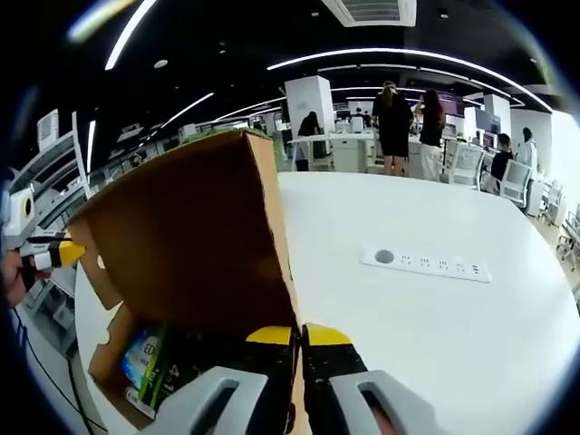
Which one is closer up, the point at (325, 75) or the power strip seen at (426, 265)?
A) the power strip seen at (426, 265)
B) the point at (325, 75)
A
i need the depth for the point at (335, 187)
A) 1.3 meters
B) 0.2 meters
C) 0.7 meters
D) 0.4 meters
C
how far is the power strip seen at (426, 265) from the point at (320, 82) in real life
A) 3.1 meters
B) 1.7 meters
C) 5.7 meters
C
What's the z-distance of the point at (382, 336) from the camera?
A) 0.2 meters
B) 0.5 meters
A
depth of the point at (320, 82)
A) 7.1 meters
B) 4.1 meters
B
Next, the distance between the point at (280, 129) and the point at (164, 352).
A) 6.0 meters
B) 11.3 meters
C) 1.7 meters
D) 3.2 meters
A
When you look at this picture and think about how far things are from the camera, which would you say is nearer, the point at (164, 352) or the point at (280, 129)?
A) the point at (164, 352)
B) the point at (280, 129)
A
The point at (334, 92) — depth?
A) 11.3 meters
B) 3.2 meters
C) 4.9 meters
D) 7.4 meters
C
